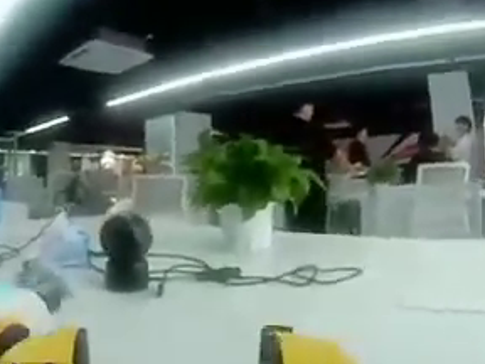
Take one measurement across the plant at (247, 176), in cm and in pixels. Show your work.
Real span ≈ 33.1 cm
Opposite edges: (188, 161), (307, 192)
Apparent span = √((307 - 188)² + (192 - 161)²) = 123 px
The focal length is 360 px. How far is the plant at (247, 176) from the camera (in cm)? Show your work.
Distance = focal length × real span / apparent span = 360 × 33.1 / 123 = 96.9 cm
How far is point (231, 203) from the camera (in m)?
0.920
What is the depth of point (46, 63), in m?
4.117
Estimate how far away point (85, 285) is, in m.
0.620
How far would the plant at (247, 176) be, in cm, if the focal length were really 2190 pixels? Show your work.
Distance = focal length × real span / apparent span = 2190 × 33.1 / 123 = 589.3 cm
